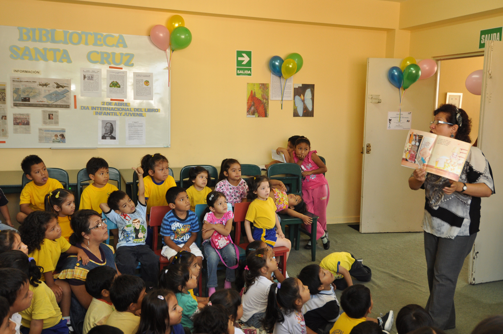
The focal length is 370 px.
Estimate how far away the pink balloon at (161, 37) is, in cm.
410.9
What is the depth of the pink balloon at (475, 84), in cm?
390.8
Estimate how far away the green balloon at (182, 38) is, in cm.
407.8
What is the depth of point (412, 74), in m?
4.414
